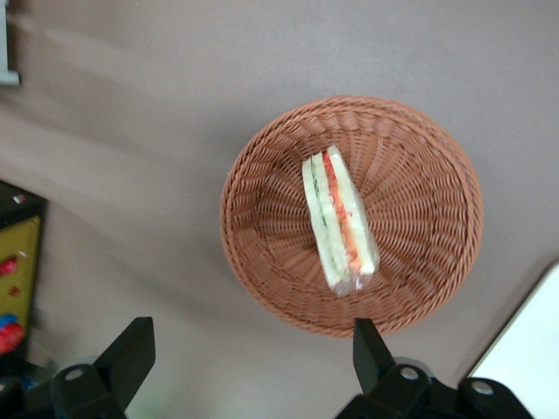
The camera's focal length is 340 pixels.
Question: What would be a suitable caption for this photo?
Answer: Wrapped sandwich in a round wicker basket

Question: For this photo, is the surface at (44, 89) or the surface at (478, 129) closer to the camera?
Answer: Between the surface at (44, 89) and the surface at (478, 129), the lens is nearest to the surface at (478, 129).

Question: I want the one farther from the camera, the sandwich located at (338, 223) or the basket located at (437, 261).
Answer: Between the sandwich located at (338, 223) and the basket located at (437, 261), the object deeper in the scene is the basket.

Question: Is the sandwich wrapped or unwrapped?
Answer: The sandwich is wrapped in clear plastic.

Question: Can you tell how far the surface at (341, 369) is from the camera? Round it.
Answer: The camera sees the surface at (341, 369) at a depth of 51 cm.

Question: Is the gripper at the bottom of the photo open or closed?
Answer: Open

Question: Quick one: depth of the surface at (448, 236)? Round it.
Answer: From the lens, the surface at (448, 236) is about 39 cm away.

